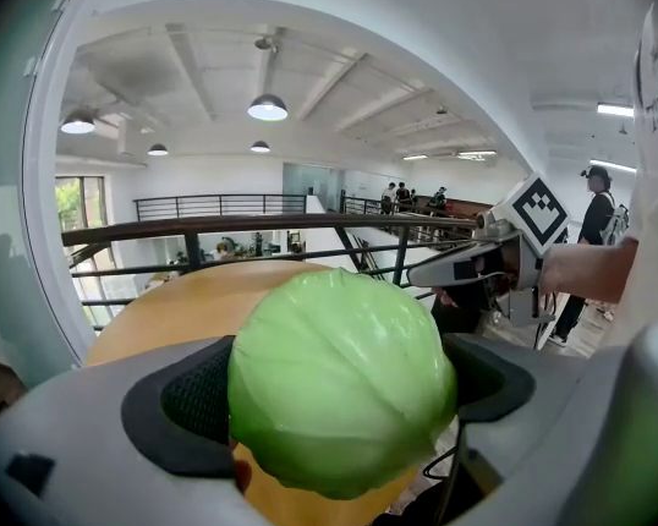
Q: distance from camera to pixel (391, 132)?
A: Somewhere near 515.2 cm.
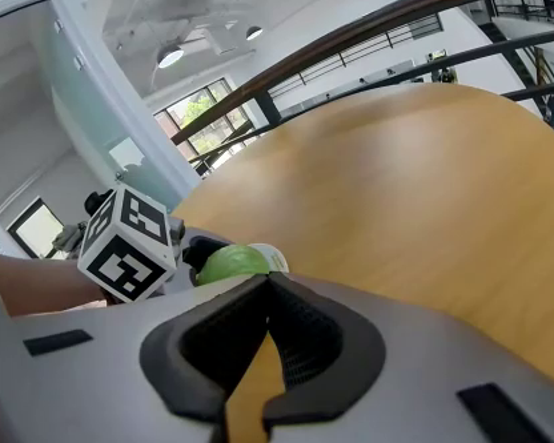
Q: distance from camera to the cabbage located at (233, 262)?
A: Somewhere near 24.2 cm.
